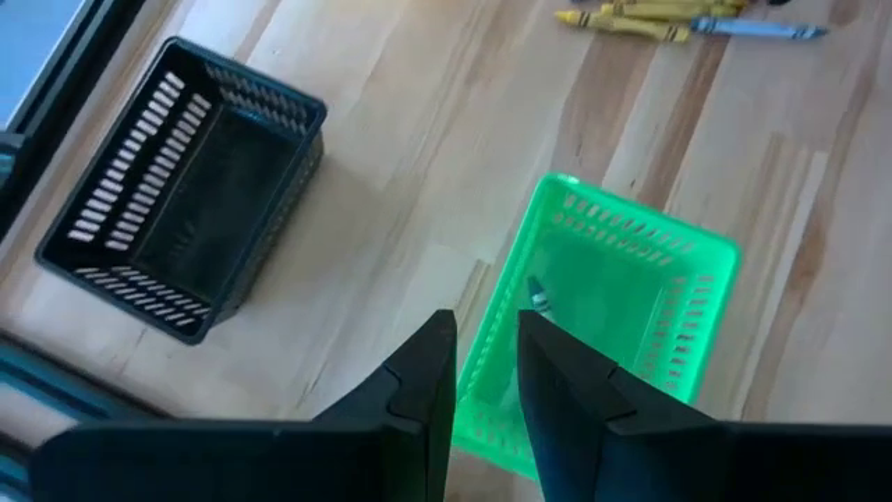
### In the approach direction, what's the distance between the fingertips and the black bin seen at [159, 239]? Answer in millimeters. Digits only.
192

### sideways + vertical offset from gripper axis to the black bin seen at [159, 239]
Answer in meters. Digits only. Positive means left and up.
(+0.208, -0.039)

